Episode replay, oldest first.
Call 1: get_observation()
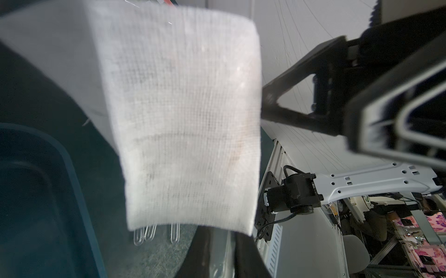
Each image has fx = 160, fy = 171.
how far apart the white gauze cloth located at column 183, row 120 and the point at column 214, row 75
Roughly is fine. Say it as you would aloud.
two centimetres
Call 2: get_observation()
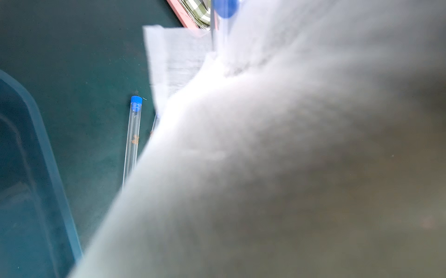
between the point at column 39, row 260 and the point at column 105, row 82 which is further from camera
the point at column 105, row 82
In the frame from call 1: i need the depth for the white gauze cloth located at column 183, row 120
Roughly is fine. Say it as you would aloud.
six centimetres
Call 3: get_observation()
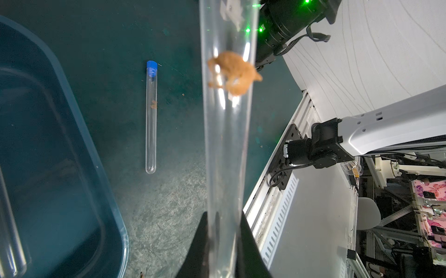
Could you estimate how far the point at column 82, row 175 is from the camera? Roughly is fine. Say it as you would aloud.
seventeen centimetres
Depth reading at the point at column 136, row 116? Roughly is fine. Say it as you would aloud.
twenty-two centimetres
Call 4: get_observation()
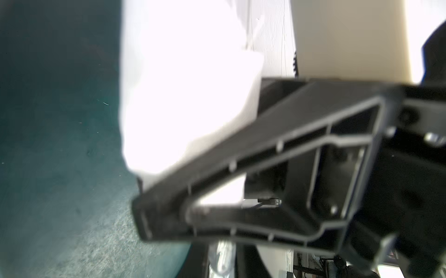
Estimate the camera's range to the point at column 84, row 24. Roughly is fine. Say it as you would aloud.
twenty-three centimetres
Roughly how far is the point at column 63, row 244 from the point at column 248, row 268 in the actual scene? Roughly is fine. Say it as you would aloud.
twenty-three centimetres
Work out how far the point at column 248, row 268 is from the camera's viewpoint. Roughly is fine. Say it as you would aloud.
six centimetres
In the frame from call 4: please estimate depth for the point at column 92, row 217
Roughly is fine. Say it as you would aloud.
twenty centimetres
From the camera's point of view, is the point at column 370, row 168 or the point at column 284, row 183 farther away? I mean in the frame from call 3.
the point at column 370, row 168
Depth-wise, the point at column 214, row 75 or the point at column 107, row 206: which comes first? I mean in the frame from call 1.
the point at column 214, row 75
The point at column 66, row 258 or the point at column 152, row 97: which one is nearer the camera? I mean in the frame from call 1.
the point at column 152, row 97
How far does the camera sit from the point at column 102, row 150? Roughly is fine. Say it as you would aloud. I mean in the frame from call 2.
twenty-one centimetres
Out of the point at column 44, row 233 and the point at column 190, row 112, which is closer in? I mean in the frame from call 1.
the point at column 190, row 112
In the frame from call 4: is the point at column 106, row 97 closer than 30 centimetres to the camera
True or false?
true
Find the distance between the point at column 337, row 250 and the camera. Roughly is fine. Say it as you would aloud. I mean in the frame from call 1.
sixty-seven centimetres
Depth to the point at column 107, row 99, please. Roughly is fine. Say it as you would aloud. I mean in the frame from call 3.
twenty-one centimetres
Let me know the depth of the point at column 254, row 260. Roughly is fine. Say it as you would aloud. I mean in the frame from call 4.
six centimetres
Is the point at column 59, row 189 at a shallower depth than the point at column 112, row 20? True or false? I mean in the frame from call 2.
true
